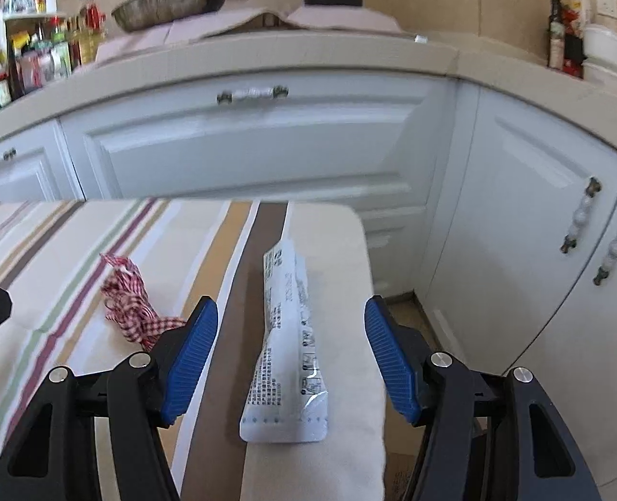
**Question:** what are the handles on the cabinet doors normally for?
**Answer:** pulling the doors open

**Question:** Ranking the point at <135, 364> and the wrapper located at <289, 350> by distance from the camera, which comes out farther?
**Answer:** wrapper located at <289, 350>

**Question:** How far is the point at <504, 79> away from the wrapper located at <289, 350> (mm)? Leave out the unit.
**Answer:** 509

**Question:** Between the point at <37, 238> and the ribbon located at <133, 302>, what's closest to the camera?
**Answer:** ribbon located at <133, 302>

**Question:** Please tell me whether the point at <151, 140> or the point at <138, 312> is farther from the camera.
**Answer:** point at <151, 140>

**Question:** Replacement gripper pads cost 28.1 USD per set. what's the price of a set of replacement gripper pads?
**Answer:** A set costs 28.1 USD.

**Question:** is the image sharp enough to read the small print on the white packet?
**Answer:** No, the print is too small and soft to read clearly.

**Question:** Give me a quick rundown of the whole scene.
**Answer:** A gripper with blue pads is facing a table covered in a striped cloth, with a white printed packet and a twisted red and white checked piece of fabric on it. Behind the table are pale kitchen cabinets under a light countertop, with bottles and other items on top.

